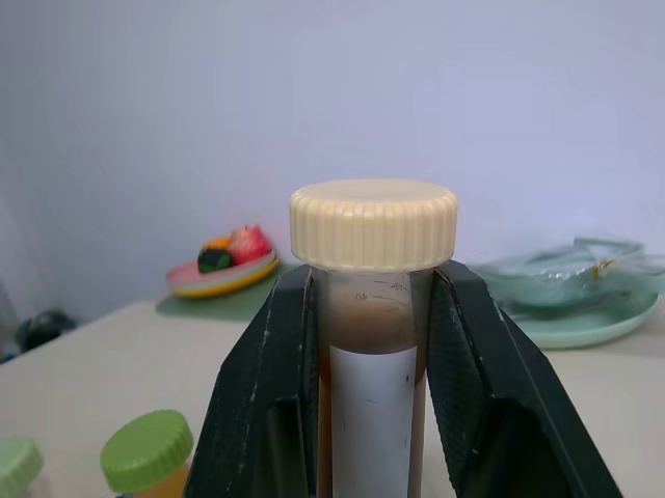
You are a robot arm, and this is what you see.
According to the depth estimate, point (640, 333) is 349 mm from the camera.
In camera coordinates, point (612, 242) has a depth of 422 mm.
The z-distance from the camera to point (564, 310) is 369 mm.
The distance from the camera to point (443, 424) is 77 mm.
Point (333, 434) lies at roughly 87 mm from the camera.
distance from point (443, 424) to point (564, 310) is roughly 352 mm
